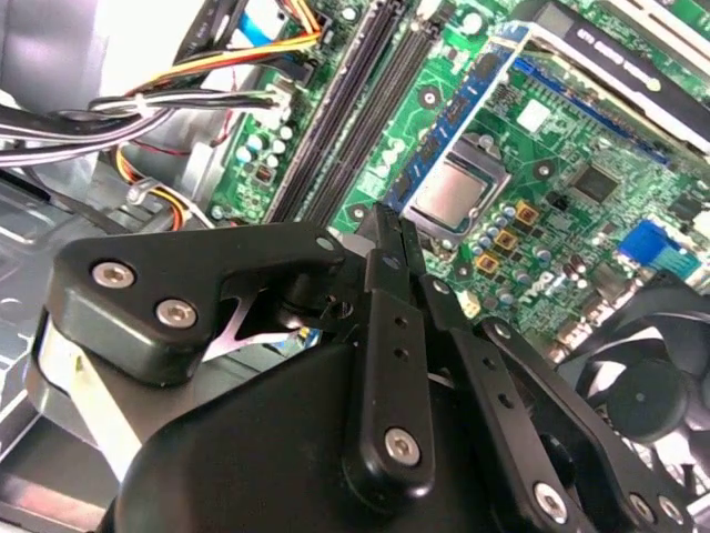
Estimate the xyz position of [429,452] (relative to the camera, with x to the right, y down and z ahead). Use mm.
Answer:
(12, 29, 67)

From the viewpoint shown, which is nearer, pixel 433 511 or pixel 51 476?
pixel 433 511

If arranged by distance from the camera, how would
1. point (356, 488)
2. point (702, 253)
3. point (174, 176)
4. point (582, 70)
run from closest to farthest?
point (356, 488)
point (582, 70)
point (702, 253)
point (174, 176)

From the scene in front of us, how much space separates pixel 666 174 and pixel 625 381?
0.119 meters

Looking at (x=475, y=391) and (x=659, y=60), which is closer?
(x=475, y=391)

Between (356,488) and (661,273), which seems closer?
(356,488)

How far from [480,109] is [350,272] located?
14.9 cm

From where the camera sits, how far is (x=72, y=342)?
7.2cm

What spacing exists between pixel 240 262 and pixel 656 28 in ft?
0.708

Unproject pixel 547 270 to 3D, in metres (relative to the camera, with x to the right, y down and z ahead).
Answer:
(0.120, 0.005, 0.271)

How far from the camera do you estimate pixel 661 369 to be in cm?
18.7

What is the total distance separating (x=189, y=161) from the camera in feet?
0.851

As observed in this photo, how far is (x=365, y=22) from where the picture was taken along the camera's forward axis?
20.4 cm

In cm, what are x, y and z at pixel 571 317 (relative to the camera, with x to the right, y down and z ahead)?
(14.2, 3.5, 28.5)

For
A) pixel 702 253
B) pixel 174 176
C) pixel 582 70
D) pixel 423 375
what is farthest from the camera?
pixel 174 176

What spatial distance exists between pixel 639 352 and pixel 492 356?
0.153 metres

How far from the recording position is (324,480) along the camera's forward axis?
2.46 inches

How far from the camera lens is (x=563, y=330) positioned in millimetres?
287

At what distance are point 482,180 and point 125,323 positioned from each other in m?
0.211

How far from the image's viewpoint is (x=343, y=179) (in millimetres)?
246

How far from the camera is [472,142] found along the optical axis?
9.22 inches

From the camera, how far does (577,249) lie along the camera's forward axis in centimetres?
26.3

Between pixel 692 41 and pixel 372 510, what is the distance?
0.800 ft
